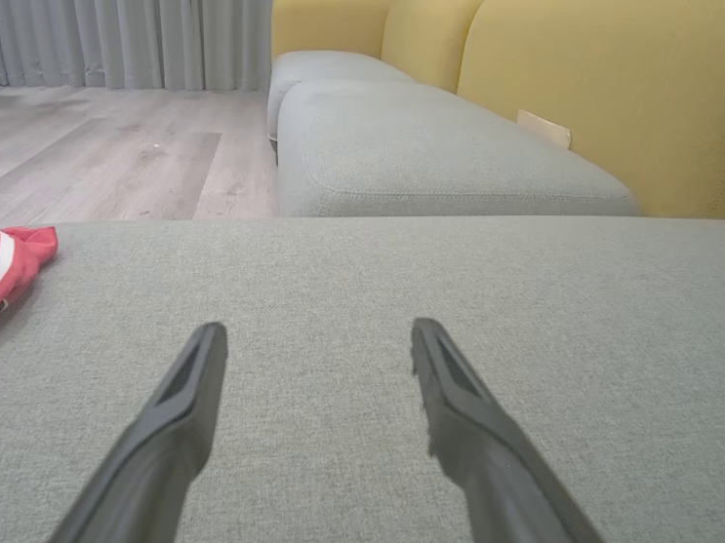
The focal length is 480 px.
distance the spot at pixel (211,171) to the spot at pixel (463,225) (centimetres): 153
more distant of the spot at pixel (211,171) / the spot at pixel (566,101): spot at pixel (211,171)
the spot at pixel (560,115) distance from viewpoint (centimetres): 111
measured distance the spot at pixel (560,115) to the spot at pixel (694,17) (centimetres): 34
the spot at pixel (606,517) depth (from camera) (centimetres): 22
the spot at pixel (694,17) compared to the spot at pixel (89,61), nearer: spot at pixel (694,17)
